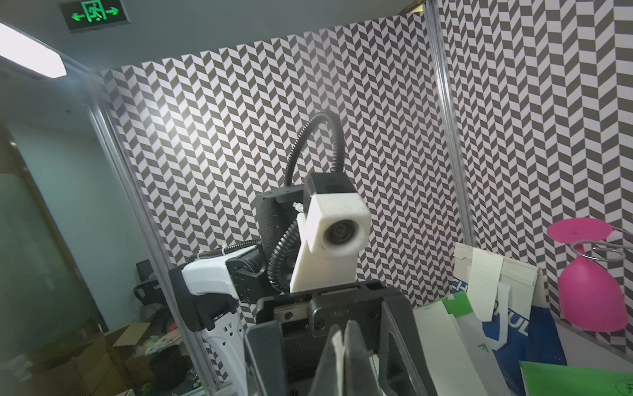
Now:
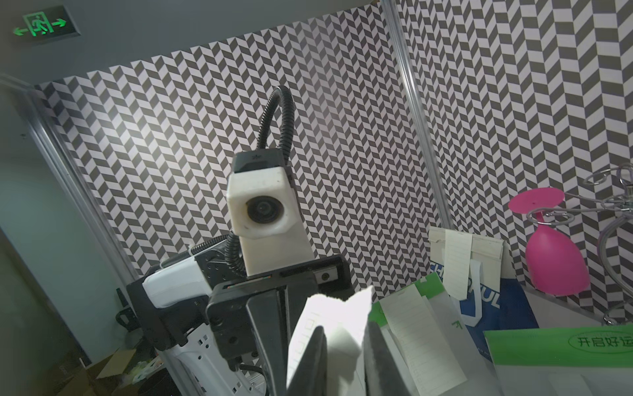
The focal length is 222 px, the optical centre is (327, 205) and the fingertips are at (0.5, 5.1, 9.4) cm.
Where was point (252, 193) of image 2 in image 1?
[341, 216]
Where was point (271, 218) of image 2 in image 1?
[344, 240]
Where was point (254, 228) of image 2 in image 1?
[328, 248]
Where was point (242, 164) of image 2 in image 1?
[322, 186]
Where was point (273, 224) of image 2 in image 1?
[344, 246]
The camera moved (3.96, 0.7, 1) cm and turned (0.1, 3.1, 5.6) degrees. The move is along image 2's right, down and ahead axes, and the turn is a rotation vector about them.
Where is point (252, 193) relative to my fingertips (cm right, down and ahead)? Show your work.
Same point in image 1: (341, 216)
Lens distortion: small
With the camera's turn undone = (341, 216) rotated by (-0.1, -3.1, -5.6) degrees = (330, 216)
Parallax in x = 330 − 252 = 78 px
Pixels from centre = 330 − 327 = 3 px
Depth = (focal length × move right − pixels from centre × move ahead) / parallax = (222 × 3.96 − 3 × 1) / 78 = (879.12 − 3) / 78 = 876.12 / 78 = 11.2 cm
Right of the camera = (x − centre x) × depth / focal length = (252 − 327) × 11.2 / 222 = -3.8 cm
Down from the camera = (y − centre y) × depth / focal length = (193 − 205) × 11.2 / 222 = -0.6 cm
From the fingertips = (right, down, depth) − fingertips = (-3.8, -0.6, 11.2) − (0.5, 5.1, 9.4) = (-4.3, -5.7, 1.8) cm
If I closed now, would that point be between the fingertips? no
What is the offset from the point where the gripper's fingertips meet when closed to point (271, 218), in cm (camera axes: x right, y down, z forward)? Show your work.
Same point in image 1: (344, 240)
Lens distortion: small
With the camera's turn undone = (344, 240) rotated by (-0.1, -3.1, -5.6) degrees = (335, 239)
Parallax in x = 335 − 271 = 64 px
Pixels from centre = 335 − 327 = 8 px
Depth = (focal length × move right − pixels from centre × move ahead) / parallax = (222 × 3.96 − 8 × 1) / 64 = (879.12 − 8) / 64 = 871.12 / 64 = 13.6 cm
Right of the camera = (x − centre x) × depth / focal length = (271 − 327) × 13.6 / 222 = -3.4 cm
Down from the camera = (y − centre y) × depth / focal length = (218 − 205) × 13.6 / 222 = 0.8 cm
From the fingertips = (right, down, depth) − fingertips = (-3.4, 0.8, 13.6) − (0.5, 5.1, 9.4) = (-3.9, -4.3, 4.2) cm
If I closed now, would that point be between the fingertips? no
